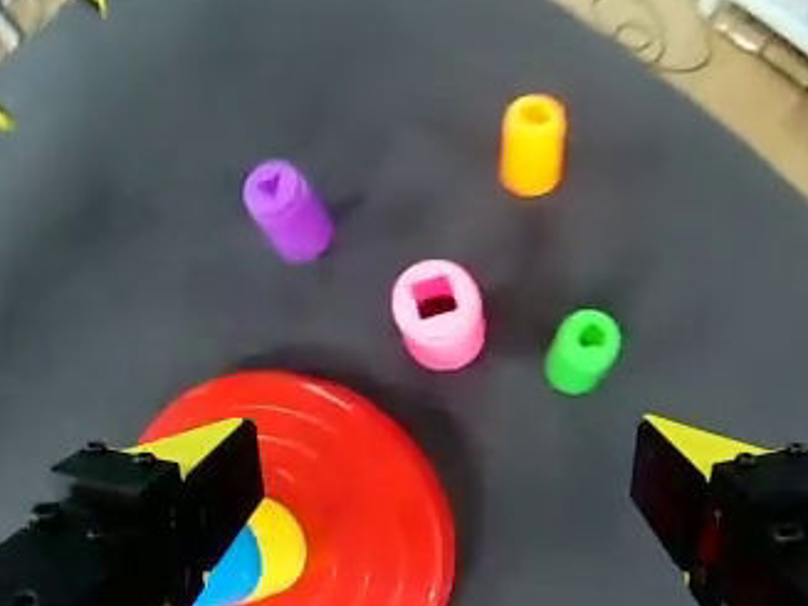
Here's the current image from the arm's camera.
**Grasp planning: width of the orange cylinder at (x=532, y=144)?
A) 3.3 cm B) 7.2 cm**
A)

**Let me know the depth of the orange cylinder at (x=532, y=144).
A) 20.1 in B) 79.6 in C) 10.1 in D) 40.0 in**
C)

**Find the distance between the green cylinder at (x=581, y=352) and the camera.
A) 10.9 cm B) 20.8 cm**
B)

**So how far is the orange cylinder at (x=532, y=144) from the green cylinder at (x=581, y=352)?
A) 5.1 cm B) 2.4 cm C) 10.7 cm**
C)

